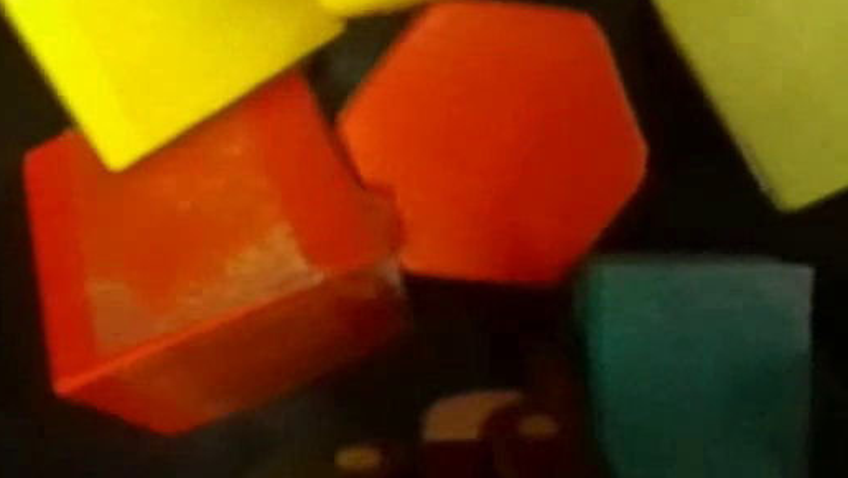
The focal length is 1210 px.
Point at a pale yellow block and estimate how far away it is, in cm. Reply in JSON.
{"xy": [822, 37], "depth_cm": 14.3}
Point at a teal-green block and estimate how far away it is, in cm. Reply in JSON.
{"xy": [705, 374], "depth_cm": 14.5}
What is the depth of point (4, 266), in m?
0.159
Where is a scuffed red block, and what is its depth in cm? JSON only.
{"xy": [186, 243], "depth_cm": 13.8}
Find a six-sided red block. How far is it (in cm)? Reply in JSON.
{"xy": [499, 144], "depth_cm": 13.9}
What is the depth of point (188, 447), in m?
0.175
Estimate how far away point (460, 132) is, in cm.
13.8
